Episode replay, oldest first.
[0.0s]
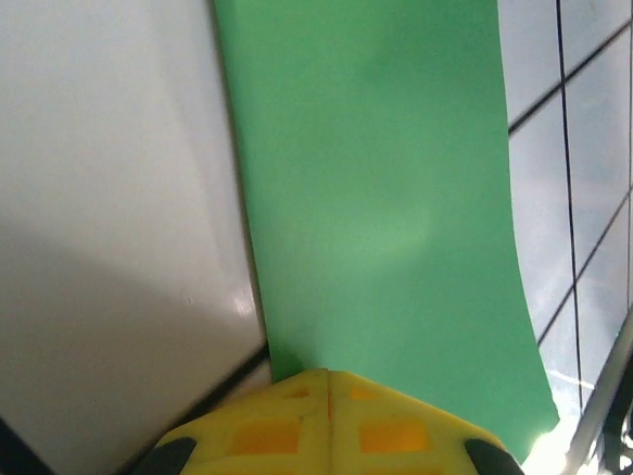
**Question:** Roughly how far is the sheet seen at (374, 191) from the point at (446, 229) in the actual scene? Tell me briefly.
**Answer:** My estimate is 3.5 cm.

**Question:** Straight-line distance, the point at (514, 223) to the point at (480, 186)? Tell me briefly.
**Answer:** I'd say 3.2 cm.

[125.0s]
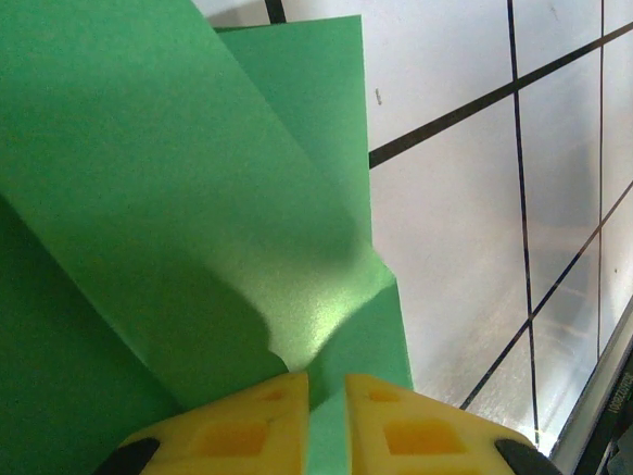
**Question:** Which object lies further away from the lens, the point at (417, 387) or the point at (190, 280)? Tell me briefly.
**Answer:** The point at (417, 387).

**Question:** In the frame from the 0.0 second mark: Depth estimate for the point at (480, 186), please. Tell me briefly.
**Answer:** I'd estimate 13.3 cm.

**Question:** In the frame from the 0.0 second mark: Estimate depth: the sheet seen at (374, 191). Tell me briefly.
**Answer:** About 10.0 cm from the camera.

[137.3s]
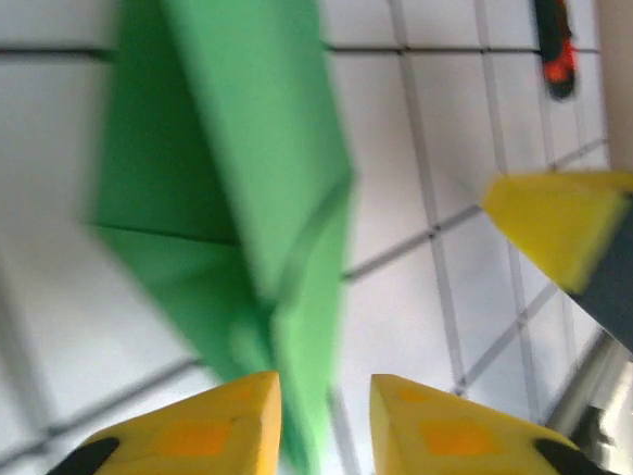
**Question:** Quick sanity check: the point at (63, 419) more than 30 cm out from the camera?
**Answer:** no

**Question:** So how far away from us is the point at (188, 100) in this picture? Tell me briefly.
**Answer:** It's 14.1 cm away.

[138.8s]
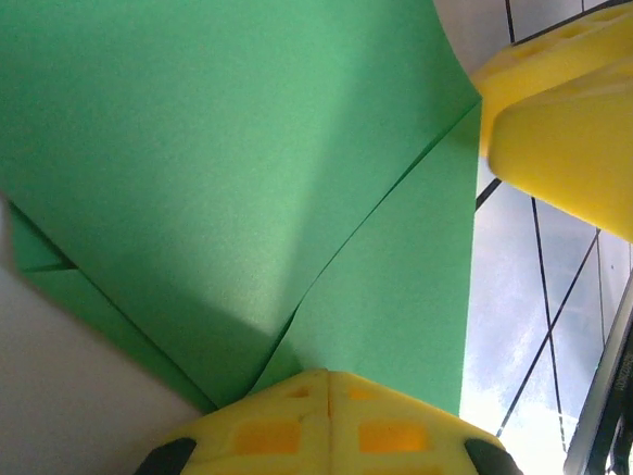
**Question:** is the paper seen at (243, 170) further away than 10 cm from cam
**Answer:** no

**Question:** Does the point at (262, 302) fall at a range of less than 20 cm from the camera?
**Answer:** yes

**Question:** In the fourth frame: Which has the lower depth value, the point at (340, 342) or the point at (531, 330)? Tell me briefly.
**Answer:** Going with the point at (340, 342).

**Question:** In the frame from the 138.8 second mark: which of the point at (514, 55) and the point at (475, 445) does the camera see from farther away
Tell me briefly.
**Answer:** the point at (514, 55)

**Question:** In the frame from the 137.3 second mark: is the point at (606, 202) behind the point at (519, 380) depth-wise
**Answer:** no

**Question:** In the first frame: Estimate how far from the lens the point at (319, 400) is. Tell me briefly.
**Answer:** Maybe 7.6 cm.

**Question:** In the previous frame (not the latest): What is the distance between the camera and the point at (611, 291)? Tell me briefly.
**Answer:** I'd estimate 13.3 cm.

